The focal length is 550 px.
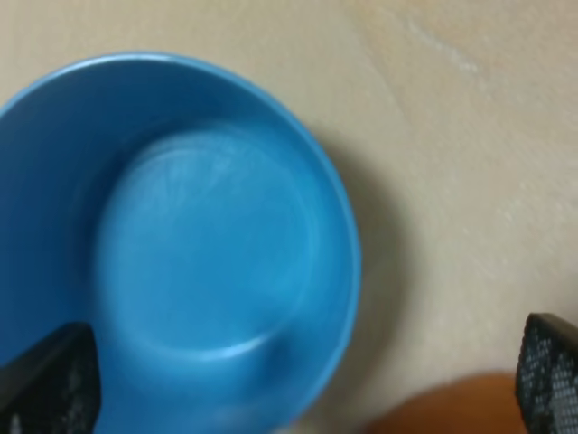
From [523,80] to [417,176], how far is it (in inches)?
1.84

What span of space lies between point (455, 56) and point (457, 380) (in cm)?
11.2

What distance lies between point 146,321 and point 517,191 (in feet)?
0.452

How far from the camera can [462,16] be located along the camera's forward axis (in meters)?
0.186

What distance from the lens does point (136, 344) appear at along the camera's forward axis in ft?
0.647

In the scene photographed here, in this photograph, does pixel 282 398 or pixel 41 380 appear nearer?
pixel 41 380

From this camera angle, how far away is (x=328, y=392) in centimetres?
20.0

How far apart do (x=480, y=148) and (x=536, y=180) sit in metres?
0.022

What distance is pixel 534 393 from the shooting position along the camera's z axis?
121 millimetres

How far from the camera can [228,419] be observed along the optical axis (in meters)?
0.169

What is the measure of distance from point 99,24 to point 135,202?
6.2 centimetres

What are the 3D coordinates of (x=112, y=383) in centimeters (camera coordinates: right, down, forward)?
(-5.9, 5.5, 18.4)

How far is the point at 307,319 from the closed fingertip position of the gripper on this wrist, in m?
0.065

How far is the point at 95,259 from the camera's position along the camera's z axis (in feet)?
0.643

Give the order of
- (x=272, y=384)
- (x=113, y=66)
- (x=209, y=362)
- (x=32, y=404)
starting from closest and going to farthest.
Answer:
(x=32, y=404) → (x=113, y=66) → (x=272, y=384) → (x=209, y=362)

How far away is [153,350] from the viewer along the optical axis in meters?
0.197

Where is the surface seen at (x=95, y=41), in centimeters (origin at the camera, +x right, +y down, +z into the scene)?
(-6.8, -6.1, 19.3)

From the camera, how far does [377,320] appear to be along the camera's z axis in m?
0.197

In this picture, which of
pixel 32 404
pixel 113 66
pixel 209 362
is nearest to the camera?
pixel 32 404

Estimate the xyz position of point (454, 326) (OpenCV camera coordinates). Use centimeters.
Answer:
(5.8, 3.9, 19.5)

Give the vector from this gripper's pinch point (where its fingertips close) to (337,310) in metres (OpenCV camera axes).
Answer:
(0.011, -0.002, 0.044)

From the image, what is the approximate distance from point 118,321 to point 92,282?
0.66 inches

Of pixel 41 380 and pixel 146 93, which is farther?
pixel 146 93

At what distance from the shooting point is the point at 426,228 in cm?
19.3

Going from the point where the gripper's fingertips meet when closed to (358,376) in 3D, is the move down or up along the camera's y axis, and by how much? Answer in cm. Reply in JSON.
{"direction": "down", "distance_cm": 2.7}

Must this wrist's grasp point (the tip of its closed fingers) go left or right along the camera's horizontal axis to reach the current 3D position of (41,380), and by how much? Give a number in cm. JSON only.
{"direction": "left", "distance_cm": 4.8}
